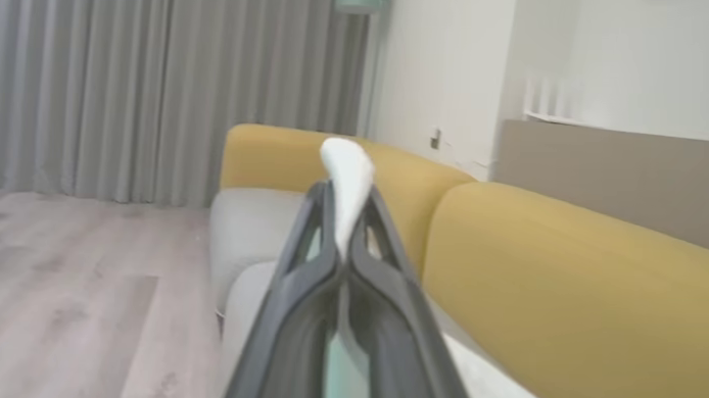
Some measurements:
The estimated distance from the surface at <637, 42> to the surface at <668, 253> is 99 centimeters.
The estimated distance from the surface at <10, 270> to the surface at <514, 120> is 207 centimeters.
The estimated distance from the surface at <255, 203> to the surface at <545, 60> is 134 centimeters.
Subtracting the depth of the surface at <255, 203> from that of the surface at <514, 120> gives -46 centimeters.
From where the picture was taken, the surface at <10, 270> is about 199 centimeters away.
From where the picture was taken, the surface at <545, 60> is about 186 centimeters away.
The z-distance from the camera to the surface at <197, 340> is 171 centimeters.
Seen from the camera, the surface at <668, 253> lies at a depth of 91 centimeters.
